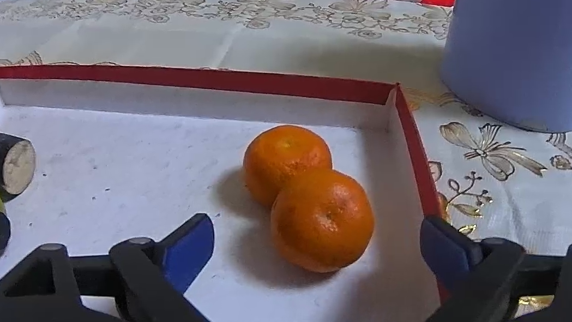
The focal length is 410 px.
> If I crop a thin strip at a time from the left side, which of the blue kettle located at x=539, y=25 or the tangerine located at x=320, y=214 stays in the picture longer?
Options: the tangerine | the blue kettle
the blue kettle
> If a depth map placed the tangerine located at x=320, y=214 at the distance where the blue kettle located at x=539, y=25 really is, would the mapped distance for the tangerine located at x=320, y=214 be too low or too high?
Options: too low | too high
too high
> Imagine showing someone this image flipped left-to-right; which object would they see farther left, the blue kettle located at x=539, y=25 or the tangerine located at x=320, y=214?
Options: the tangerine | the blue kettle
the blue kettle
